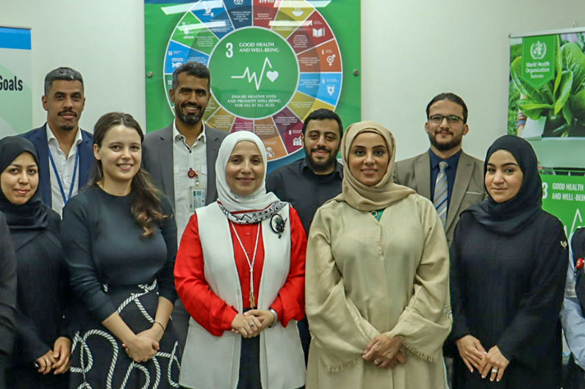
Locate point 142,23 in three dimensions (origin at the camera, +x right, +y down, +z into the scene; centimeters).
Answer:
(-92, -105, 562)

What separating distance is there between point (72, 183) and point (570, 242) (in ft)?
7.61

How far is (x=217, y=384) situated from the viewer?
3.34m

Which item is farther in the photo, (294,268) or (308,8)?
(308,8)

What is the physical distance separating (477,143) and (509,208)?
2.40 m

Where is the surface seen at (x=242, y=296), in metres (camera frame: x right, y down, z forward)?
(-0.19, 0.38, 3.36)

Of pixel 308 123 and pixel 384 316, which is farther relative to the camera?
pixel 308 123

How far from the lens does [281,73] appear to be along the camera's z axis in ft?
18.5

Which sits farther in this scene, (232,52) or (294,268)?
(232,52)

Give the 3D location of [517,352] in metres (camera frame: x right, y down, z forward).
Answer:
(0.82, 0.58, 3.33)

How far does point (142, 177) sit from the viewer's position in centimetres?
349

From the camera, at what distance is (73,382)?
3.39 metres

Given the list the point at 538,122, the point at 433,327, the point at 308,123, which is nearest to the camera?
the point at 433,327

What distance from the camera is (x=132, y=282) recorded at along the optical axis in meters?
3.40

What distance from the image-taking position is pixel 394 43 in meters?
5.73

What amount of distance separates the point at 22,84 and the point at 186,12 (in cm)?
111

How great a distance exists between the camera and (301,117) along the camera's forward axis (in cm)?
566

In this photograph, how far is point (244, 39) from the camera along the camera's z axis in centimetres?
563

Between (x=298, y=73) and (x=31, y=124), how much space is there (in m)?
1.62

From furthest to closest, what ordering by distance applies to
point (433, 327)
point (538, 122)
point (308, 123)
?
1. point (538, 122)
2. point (308, 123)
3. point (433, 327)

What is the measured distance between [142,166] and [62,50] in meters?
2.15

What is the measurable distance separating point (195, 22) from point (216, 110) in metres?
0.55

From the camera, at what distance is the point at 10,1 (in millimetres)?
5562
